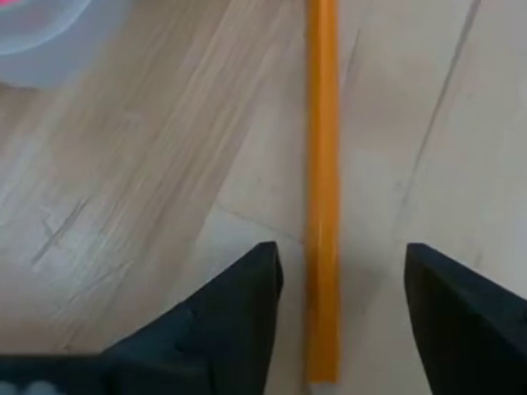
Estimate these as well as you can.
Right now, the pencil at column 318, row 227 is 1.9 centimetres from the gripper tips.
